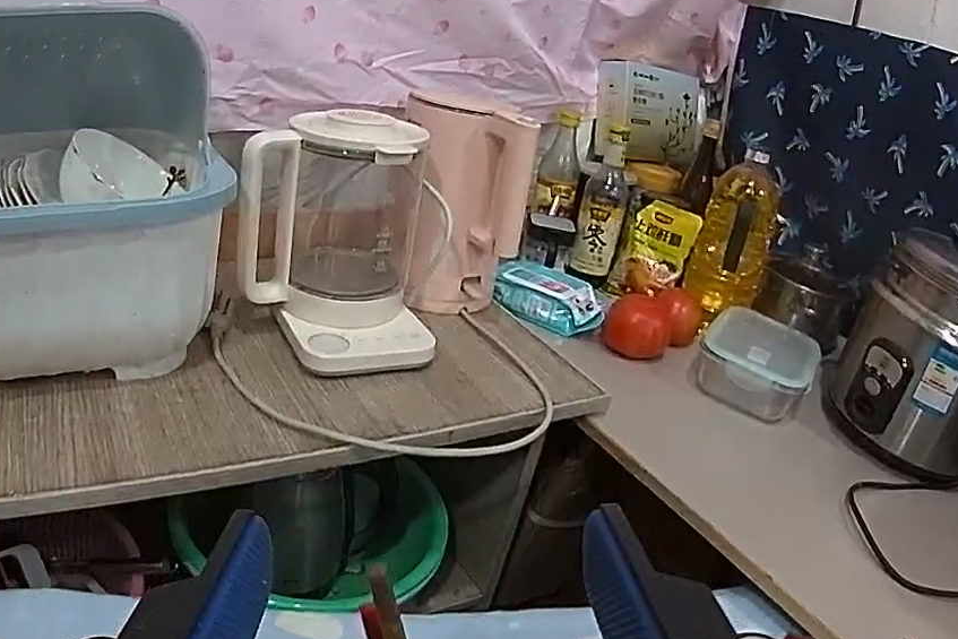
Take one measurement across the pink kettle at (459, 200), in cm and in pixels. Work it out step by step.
Physical span ≈ 23.2 cm
Edge pixels: (443, 313), (473, 110)
Span in pixels = sqrt((473 - 443)^2 + (313 - 110)^2) = 205 px
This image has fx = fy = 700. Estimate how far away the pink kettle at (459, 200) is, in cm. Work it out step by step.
Depth = focal length * physical span / span in pixels = 700 * 23.2 / 205 = 79.2 cm
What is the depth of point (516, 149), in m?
0.703
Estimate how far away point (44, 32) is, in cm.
51.4
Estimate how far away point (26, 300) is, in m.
0.476
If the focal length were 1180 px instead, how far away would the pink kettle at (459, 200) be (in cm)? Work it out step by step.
Depth = focal length * physical span / span in pixels = 1180 * 23.2 / 205 = 133.5 cm
